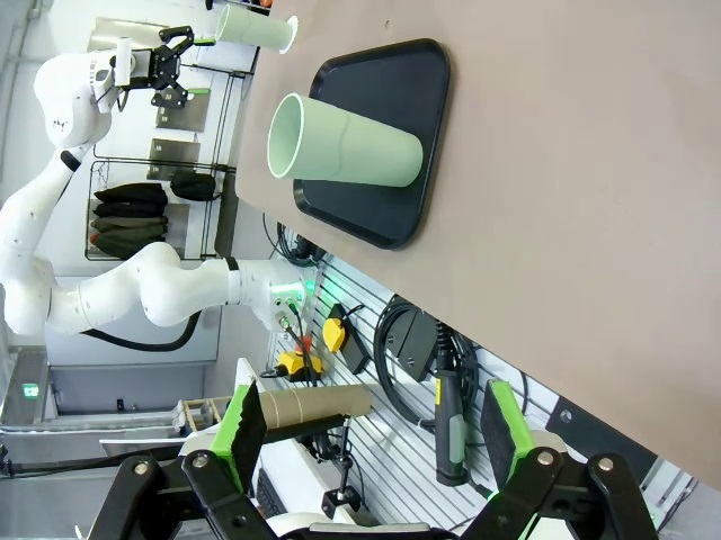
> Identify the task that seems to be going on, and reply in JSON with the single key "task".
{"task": "moving cups with robot arms"}
> Quick one: depth of the black tray near x=423, y=91 in meters? Format: JSON
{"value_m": 0.45}
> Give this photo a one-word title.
Robotics
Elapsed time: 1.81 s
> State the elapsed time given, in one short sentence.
The elapsed time is 1.81 s.
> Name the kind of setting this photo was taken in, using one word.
Laboratory
